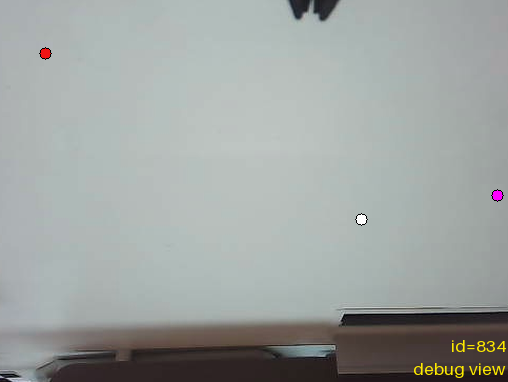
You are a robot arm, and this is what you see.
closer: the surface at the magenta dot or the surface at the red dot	the surface at the red dot
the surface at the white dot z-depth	434 mm
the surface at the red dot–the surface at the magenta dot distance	359 mm
